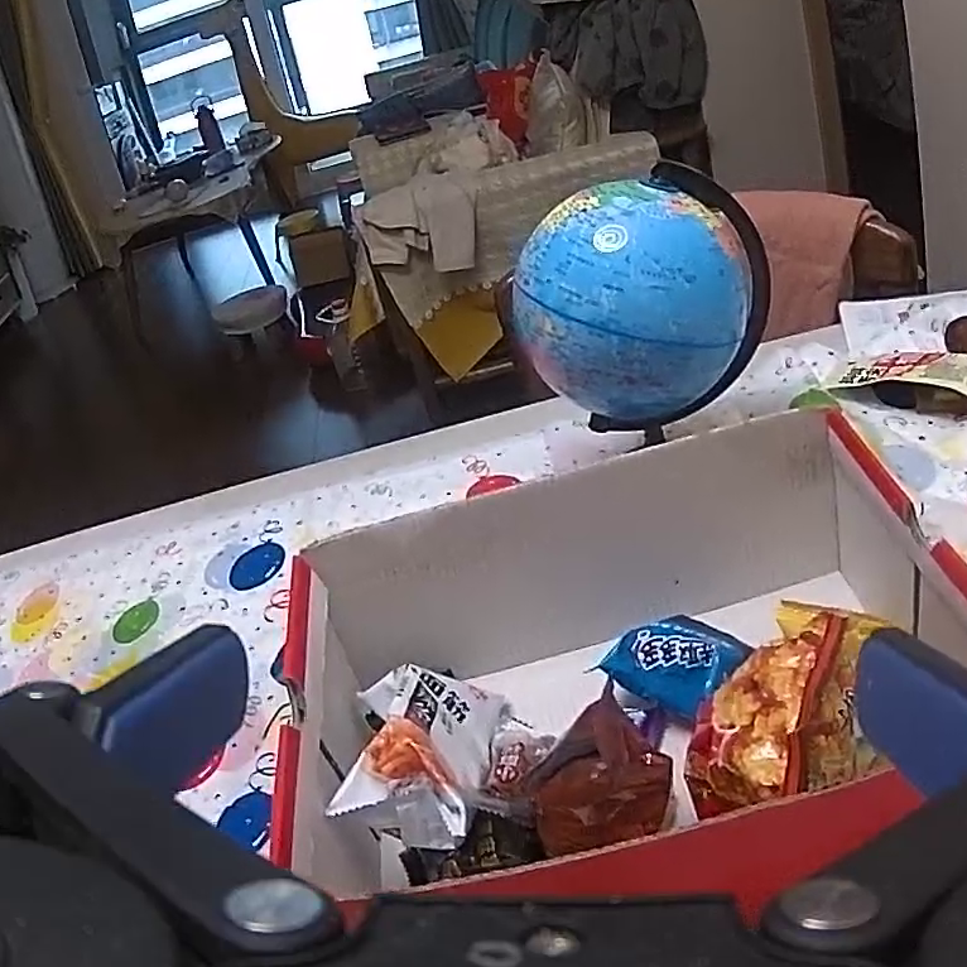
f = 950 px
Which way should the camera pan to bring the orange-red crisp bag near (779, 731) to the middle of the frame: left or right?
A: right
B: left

A

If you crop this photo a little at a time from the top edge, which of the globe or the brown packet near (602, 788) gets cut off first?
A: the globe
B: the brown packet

A

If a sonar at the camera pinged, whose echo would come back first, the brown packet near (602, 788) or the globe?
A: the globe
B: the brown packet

B

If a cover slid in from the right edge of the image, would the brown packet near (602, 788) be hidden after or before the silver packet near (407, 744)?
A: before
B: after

A

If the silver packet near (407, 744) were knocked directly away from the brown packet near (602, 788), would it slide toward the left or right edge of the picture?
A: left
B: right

A

